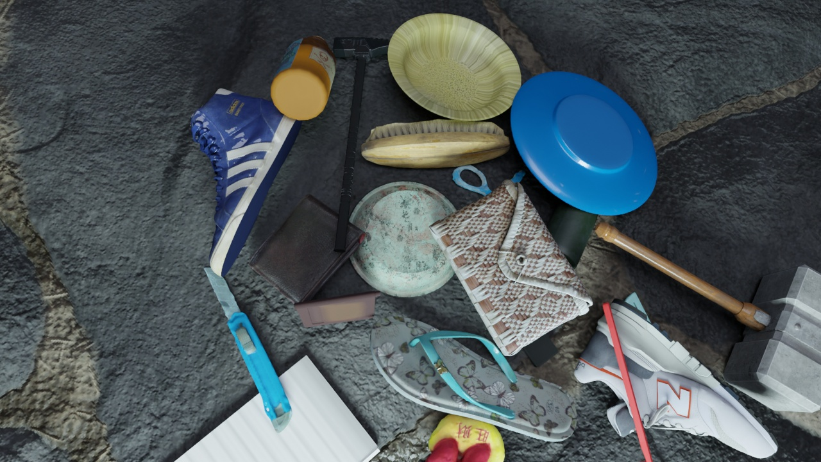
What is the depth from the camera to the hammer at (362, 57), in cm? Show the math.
Edge pixels: (344, 37), (344, 251)
True span parallel to the image plane ≈ 27.1 cm
Apparent span = 251 − 37 = 214 px
Focal length ≈ 590 px
Depth = focal length × true span ÷ apparent span = 590 × 27.1 ÷ 214 = 74.7 cm
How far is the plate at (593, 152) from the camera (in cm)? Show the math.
Edge pixels: (515, 143), (653, 144)
True span parallel to the image plane ≈ 18.3 cm
Apparent span = √((653 − 515)² + (144 − 143)²) = 138 px
Depth = focal length × true span ÷ apparent span = 590 × 18.3 ÷ 138 = 78.2 cm
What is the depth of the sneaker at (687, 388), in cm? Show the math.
Edge pixels: (610, 303), (775, 453)
True span parallel to the image plane ≈ 26.6 cm
Apparent span = √((775 − 610)² + (453 − 303)²) = 223 px
Depth = focal length × true span ÷ apparent span = 590 × 26.6 ÷ 223 = 70.4 cm
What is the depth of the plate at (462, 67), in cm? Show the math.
Edge pixels: (388, 66), (518, 66)
True span parallel to the image plane ≈ 17.7 cm
Apparent span = 518 − 388 = 130 px
Depth = focal length × true span ÷ apparent span = 590 × 17.7 ÷ 130 = 80.3 cm
